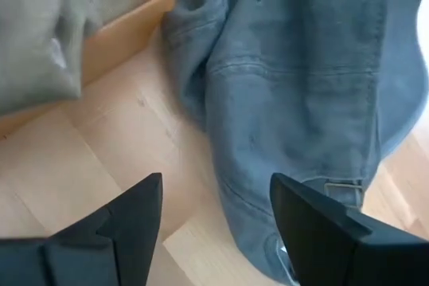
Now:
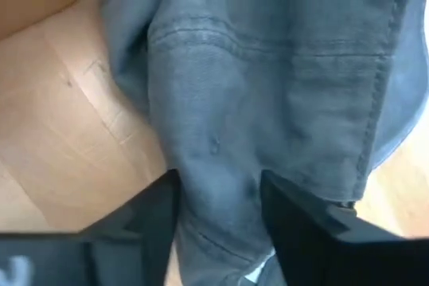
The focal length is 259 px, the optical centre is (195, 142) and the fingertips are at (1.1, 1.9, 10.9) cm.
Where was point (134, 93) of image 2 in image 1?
[192, 108]
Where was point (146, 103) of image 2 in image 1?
[202, 115]
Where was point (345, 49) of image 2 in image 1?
[345, 70]
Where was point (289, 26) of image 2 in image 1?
[304, 55]
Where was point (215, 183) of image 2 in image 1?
[254, 167]
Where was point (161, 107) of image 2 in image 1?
[215, 117]
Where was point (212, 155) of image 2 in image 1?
[251, 149]
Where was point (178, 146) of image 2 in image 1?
[226, 145]
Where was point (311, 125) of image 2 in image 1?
[324, 124]
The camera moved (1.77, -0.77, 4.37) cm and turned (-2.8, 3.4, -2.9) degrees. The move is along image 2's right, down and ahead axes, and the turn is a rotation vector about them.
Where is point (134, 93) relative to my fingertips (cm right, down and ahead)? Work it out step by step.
Match in image 1: (192, 108)
Lens distortion: small
With the camera's turn undone = (192, 108) rotated by (2.8, -3.4, 2.9) degrees = (179, 94)
Disparity in x = 179 - 134 = 45 px
Pixels from centre = 179 - 195 = -16 px
Depth = (focal length * move right - pixels from centre * move ahead) / disparity = (259 * 1.77 - (-16) * 4.37) / 45 = (458.43 - (-69.92)) / 45 = 528.35 / 45 = 11.7 cm
Right of the camera = (x - centre x) * depth / focal length = (134 - 195) * 11.7 / 259 = -2.8 cm
Down from the camera = (y - centre y) * depth / focal length = (93 - 142) * 11.7 / 259 = -2.2 cm
Offset = (right, down, depth) - fingertips = (-2.8, -2.2, 11.7) - (1.1, 1.9, 10.9) = (-3.9, -4.1, 0.8) cm
If I closed now, would that point be between the fingertips? no
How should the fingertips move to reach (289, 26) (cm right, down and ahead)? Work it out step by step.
Match in image 1: (304, 55)
Lens distortion: small
With the camera's turn undone = (304, 55) rotated by (2.8, -3.4, 2.9) degrees = (293, 48)
Disparity in y = 48 - 26 = 22 px
Pixels from centre = 48 - 142 = -94 px
Depth = (focal length * move down - pixels from centre * move ahead) / disparity = (259 * (-0.77) - (-94) * 4.37) / 22 = (-199.43 - (-410.78)) / 22 = 211.35 / 22 = 9.6 cm
Right of the camera = (x - centre x) * depth / focal length = (289 - 195) * 9.6 / 259 = 3.5 cm
Down from the camera = (y - centre y) * depth / focal length = (26 - 142) * 9.6 / 259 = -4.3 cm
Offset = (right, down, depth) - fingertips = (3.5, -4.3, 9.6) - (1.1, 1.9, 10.9) = (2.4, -6.2, -1.3) cm
If I closed now, would that point be between the fingertips? no
